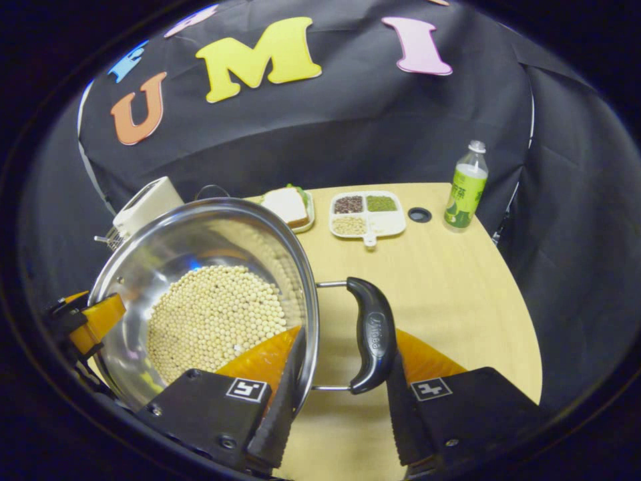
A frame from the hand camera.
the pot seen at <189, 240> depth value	22 centimetres.
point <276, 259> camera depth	18 centimetres.
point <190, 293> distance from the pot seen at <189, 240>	7 centimetres.
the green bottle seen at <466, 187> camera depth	32 centimetres.
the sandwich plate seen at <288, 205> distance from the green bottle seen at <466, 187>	38 centimetres.
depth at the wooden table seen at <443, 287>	32 centimetres.
